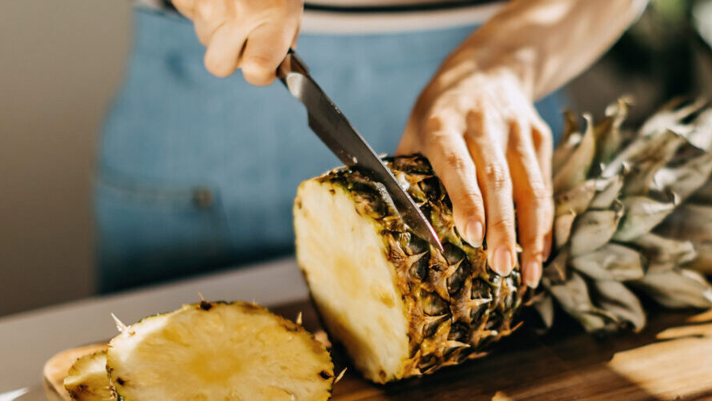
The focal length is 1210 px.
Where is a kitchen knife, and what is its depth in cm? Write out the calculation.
Position in the image: (349, 142)
Edge pixels: (281, 62), (443, 250)
Span in pixels = sqrt((443 - 281)^2 + (250 - 62)^2) = 248 px
Actual span: about 15.1 cm
Depth = focal length * actual span / span in pixels = 1210 * 15.1 / 248 = 73.7 cm
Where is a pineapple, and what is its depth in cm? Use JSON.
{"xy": [598, 237], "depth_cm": 76.7}
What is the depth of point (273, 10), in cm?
73.3
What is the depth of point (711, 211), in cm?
82.1
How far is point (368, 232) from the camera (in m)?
0.70
